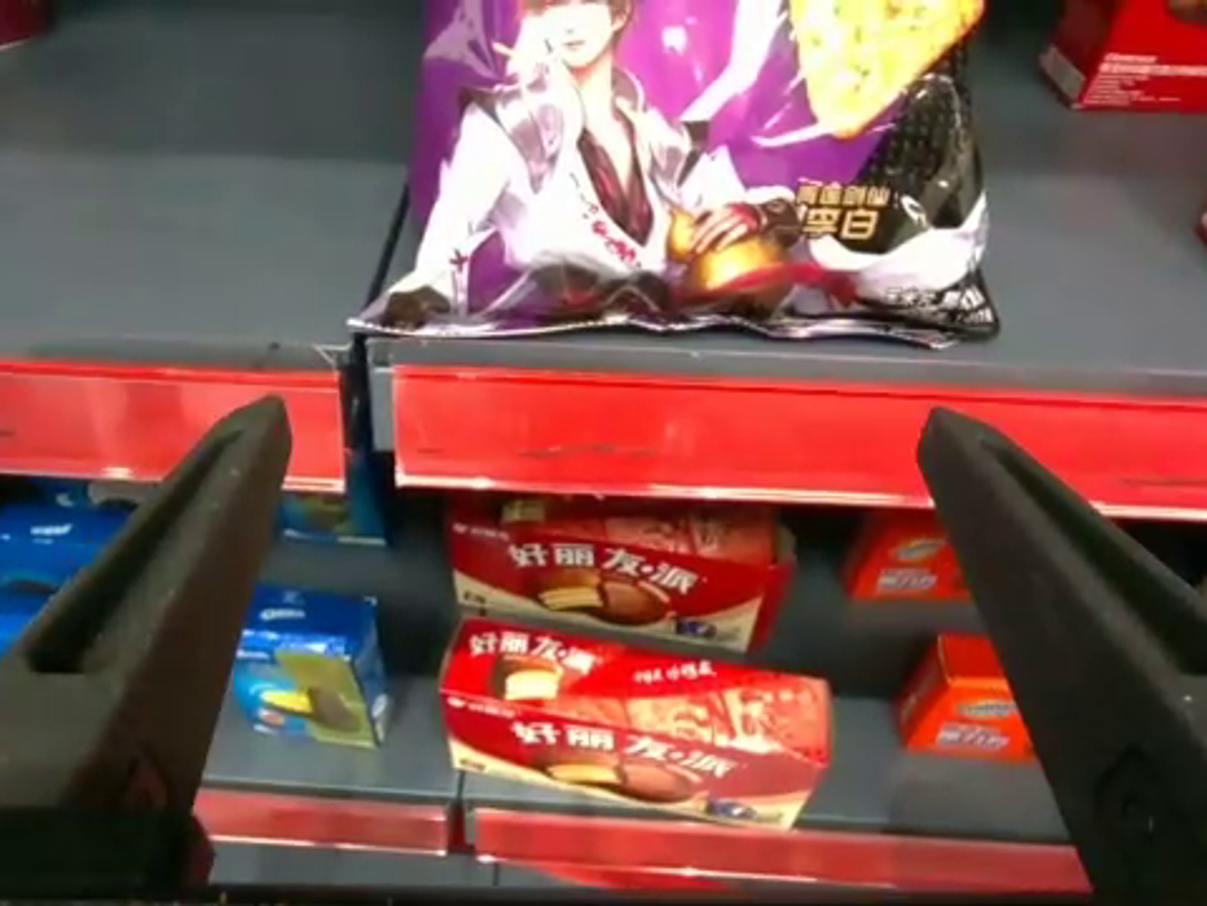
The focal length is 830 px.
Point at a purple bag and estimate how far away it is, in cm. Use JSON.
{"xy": [697, 164], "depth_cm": 20.9}
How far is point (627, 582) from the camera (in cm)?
57.0
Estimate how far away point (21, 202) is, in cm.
30.9
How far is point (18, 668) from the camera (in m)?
0.075
